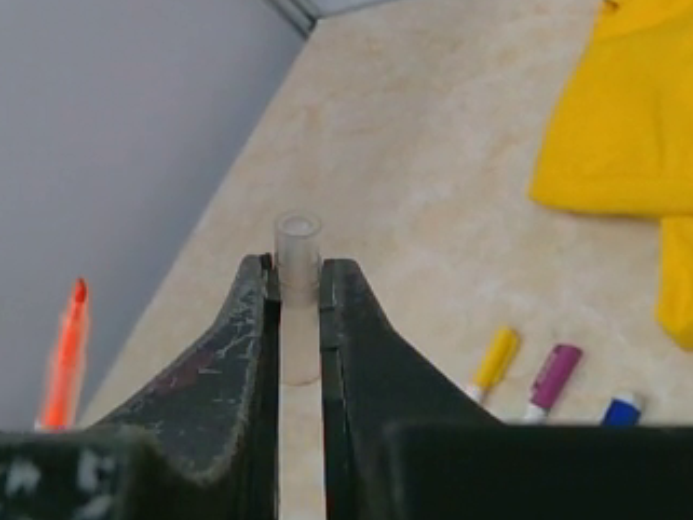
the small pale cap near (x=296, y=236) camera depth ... 0.141m
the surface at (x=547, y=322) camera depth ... 0.522m
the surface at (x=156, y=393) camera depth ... 0.093m
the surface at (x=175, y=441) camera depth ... 0.079m
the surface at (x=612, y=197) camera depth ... 0.504m
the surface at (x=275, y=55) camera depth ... 1.024m
